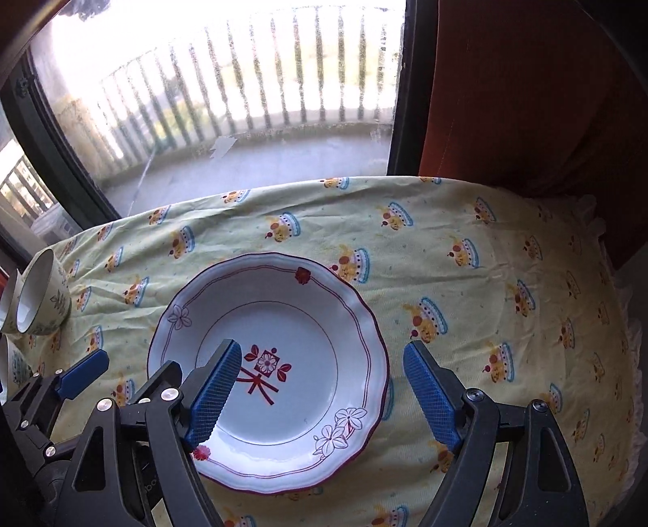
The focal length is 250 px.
- The spot at (402, 222) closer than 0.5 meters to the lens? True or false?
- True.
- The spot at (535, 268) closer than 0.1 meters to the lens? True or false?
- False.
- The spot at (350, 259) closer than 0.1 meters to the lens? True or false?
- False.
- The spot at (381, 339) closer than 0.07 meters to the lens? True or false?
- False.
- The spot at (440, 421) closer than 0.1 meters to the lens? True or false?
- True.
